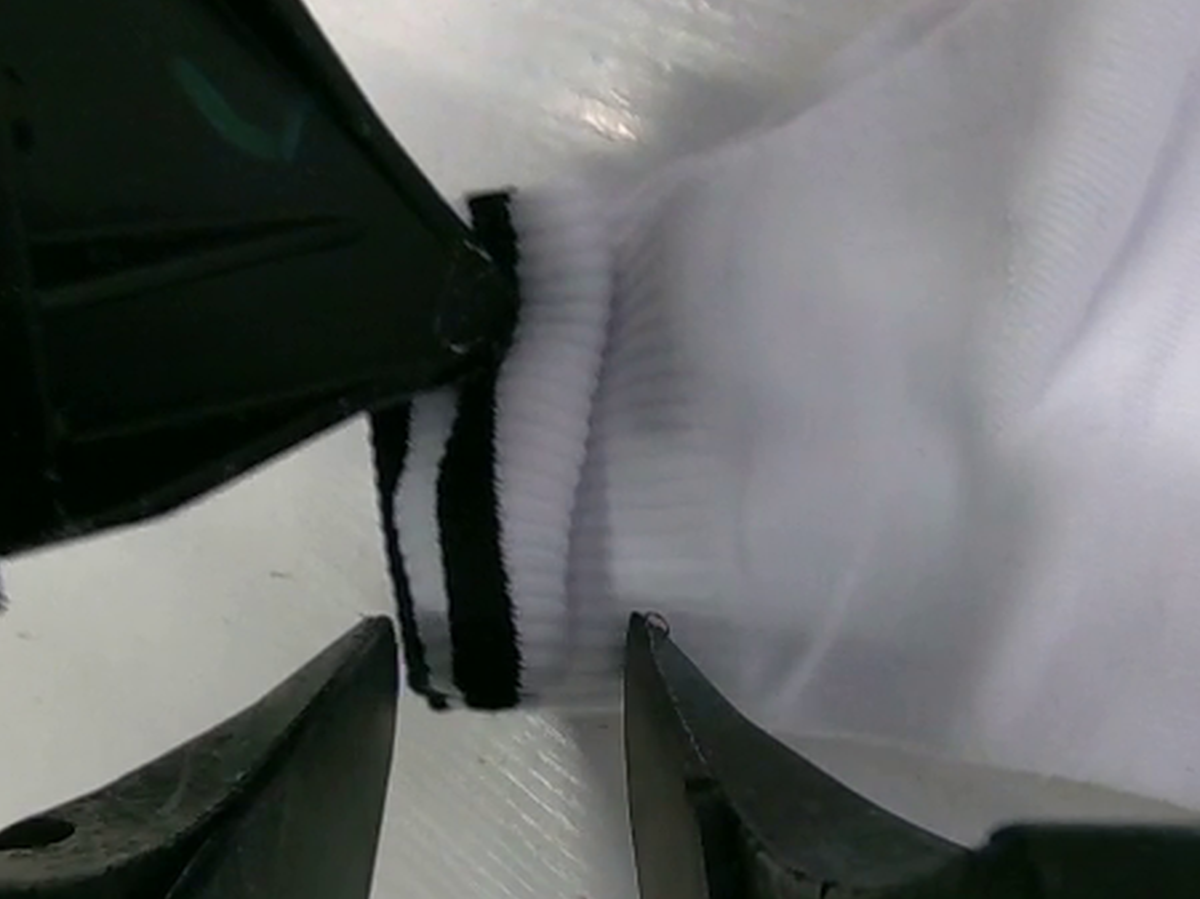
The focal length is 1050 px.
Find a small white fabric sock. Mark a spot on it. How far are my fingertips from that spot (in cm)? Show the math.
Where the fingertips would meet: pixel (506, 650), depth ≈ 14.9 cm
Small white fabric sock: pixel (953, 393), depth ≈ 13.3 cm
Ahead = object depth - fingertip depth = 13.3 - 14.9 = -1.6 cm
Right of the fingertips ≈ 5.7 cm
Down from the fingertips ≈ -3.5 cm
Straight-line distance = sqrt(ahead^2 + right^2 + down^2) = sqrt((-1.6)^2 + 5.7^2 + (-3.5)^2) = 6.9 cm
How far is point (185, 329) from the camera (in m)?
0.109
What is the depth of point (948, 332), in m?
0.133
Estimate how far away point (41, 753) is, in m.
0.231
